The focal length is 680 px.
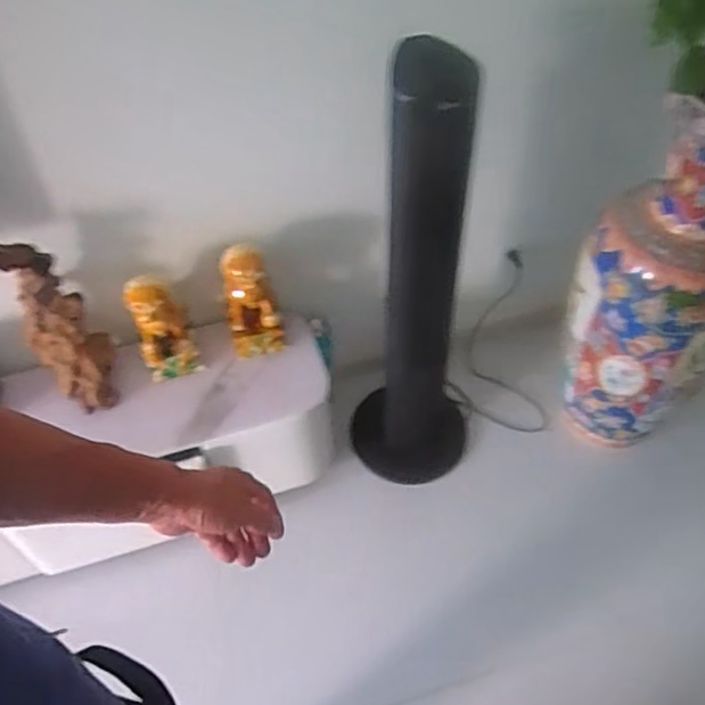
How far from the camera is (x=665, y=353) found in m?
1.34

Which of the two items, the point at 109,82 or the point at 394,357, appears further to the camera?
the point at 394,357

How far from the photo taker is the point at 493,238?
1.73m

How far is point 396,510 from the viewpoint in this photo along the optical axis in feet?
5.38

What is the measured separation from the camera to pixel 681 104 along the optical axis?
109.4 centimetres

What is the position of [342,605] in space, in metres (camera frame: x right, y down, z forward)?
(-0.022, 0.555, 1.494)

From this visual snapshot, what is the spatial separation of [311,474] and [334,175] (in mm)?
717

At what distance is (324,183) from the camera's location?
1.26 meters

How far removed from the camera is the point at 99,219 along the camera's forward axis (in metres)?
1.26

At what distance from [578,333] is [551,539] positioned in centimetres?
48.1

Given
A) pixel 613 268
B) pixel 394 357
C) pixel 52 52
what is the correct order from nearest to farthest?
pixel 52 52 → pixel 613 268 → pixel 394 357

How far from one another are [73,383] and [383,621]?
823 millimetres

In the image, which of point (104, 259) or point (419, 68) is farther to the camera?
point (104, 259)

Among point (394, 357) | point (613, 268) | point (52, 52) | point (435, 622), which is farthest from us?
point (394, 357)

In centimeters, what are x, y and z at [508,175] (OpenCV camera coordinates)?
(35.5, -40.1, 154.6)

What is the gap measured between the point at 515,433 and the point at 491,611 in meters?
0.46

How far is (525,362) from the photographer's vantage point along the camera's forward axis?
1718 millimetres

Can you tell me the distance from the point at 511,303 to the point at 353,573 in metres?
0.82

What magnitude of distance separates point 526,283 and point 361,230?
57.6 centimetres

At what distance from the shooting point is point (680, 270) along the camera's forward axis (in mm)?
1270

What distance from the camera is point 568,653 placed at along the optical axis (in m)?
1.40

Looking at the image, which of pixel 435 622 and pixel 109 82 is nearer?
pixel 109 82

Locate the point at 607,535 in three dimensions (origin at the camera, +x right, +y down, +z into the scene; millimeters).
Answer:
(583, 419, 1554)
